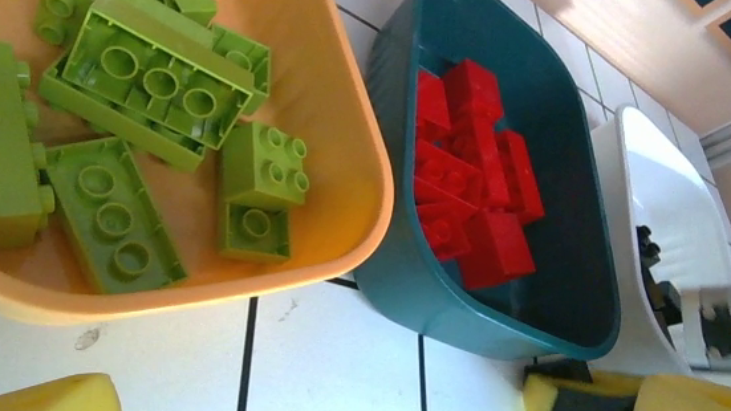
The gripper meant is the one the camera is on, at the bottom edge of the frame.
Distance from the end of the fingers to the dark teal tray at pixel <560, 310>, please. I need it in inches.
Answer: 10.1
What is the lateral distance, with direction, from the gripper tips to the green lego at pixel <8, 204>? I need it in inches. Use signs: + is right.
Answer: -4.3
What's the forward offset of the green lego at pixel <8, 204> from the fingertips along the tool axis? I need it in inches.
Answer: 2.8
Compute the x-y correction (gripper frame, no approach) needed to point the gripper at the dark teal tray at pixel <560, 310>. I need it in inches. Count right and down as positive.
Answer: 4.5, 5.0
